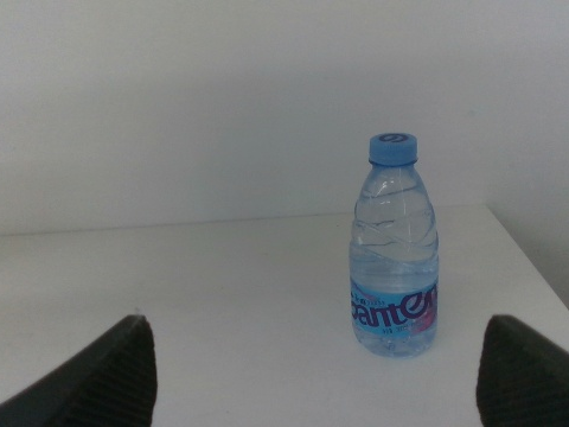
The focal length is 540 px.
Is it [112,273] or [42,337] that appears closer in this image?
[42,337]

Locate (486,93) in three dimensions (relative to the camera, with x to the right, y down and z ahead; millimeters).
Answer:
(225, -134, 598)

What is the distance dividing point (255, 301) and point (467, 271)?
208mm

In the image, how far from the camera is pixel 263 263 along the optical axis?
559 mm

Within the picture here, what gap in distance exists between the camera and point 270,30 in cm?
57.5

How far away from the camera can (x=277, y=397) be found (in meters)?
0.381

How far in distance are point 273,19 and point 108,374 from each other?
53.1 cm

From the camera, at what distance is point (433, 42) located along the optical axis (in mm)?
576

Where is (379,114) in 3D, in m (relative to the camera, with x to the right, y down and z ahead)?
(0.109, -0.113, 0.611)

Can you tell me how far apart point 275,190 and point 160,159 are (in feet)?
0.466

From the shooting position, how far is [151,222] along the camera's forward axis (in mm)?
677

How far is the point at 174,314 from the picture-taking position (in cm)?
48.2

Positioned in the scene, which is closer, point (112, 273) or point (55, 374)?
point (55, 374)

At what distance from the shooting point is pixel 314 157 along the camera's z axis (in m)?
0.635

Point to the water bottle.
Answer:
[394,252]

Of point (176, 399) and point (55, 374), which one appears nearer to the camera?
point (55, 374)

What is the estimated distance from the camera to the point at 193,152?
25.07 inches

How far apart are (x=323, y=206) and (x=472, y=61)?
0.773 ft
